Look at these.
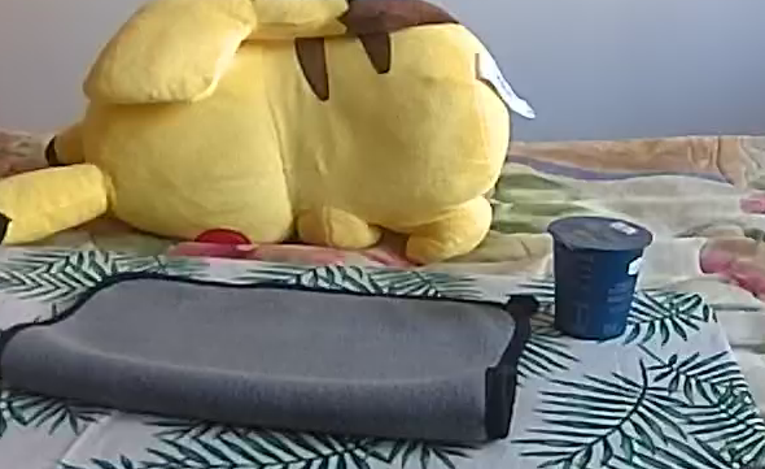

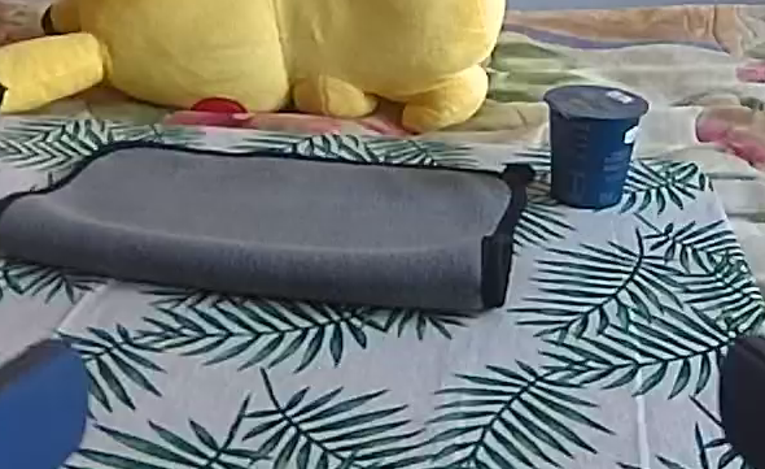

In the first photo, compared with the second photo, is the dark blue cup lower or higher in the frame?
lower
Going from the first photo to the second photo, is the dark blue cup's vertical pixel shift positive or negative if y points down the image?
negative
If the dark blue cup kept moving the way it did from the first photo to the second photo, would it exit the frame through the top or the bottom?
the top
